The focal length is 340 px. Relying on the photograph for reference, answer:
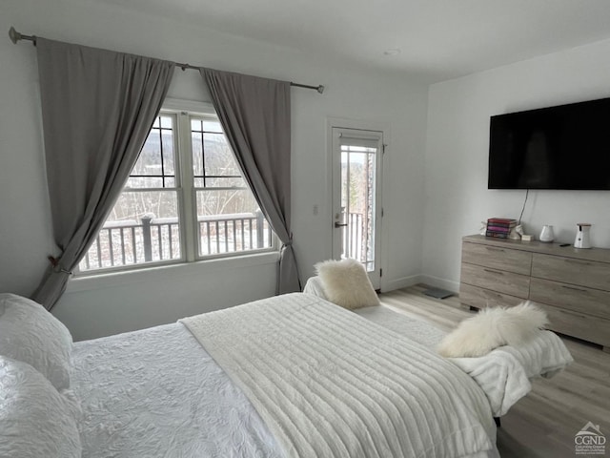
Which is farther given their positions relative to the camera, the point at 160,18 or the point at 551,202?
the point at 551,202

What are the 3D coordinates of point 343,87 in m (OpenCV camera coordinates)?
(0.43, -1.59, 3.85)

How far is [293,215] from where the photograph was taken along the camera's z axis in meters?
3.60

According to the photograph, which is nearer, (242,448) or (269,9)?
(242,448)

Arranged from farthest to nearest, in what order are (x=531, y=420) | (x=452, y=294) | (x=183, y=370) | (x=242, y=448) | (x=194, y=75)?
(x=452, y=294), (x=194, y=75), (x=531, y=420), (x=183, y=370), (x=242, y=448)

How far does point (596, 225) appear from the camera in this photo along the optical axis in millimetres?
3277

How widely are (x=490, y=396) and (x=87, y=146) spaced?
9.66 feet

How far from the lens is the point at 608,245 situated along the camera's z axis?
3197 millimetres

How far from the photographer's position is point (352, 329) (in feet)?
6.42

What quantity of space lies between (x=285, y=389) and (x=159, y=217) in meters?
2.15

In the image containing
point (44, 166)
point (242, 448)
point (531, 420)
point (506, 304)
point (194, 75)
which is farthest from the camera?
point (506, 304)

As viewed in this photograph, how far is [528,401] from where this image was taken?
227 cm

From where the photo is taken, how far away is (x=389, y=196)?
442 cm

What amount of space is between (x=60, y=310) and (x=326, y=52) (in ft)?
10.8

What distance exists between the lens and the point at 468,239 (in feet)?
12.4

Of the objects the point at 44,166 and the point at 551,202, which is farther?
the point at 551,202

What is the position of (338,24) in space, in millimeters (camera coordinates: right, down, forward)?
(278, -1677, 2811)

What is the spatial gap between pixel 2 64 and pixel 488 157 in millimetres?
4502

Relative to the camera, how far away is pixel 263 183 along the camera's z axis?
10.6 feet

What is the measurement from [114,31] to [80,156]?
0.98m

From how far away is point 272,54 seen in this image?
3305 millimetres

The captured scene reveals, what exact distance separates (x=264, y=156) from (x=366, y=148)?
1484 mm

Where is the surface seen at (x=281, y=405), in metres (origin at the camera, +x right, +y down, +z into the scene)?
(-0.09, 0.67, 1.31)
